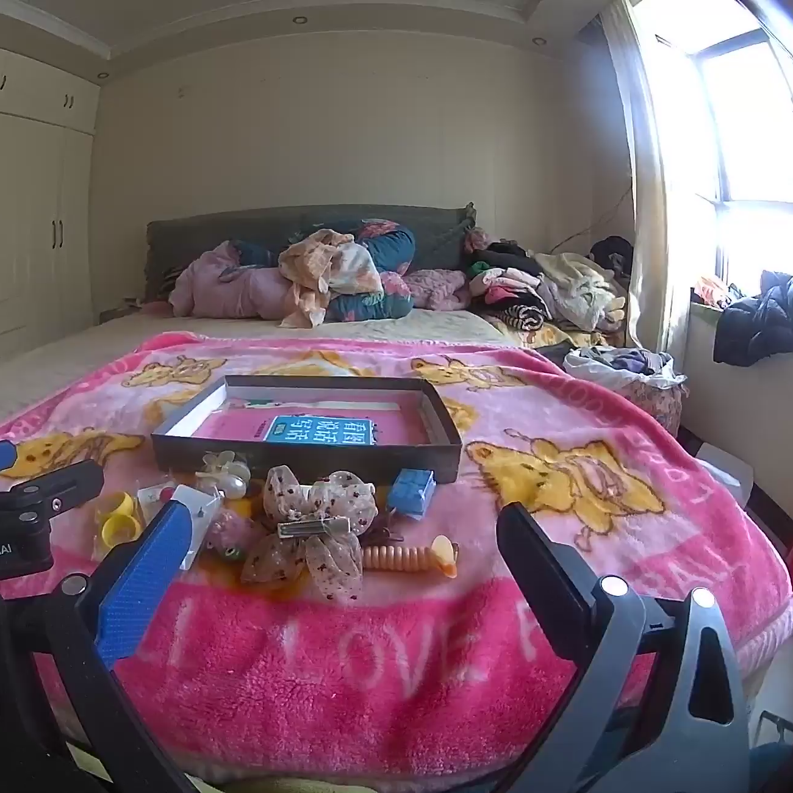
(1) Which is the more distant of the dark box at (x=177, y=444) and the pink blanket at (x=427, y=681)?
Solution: dark box
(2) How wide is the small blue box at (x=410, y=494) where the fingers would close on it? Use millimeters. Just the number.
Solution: 32
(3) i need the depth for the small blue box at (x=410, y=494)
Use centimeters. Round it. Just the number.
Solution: 29
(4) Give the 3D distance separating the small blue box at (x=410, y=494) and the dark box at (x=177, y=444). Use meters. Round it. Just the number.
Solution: 0.22
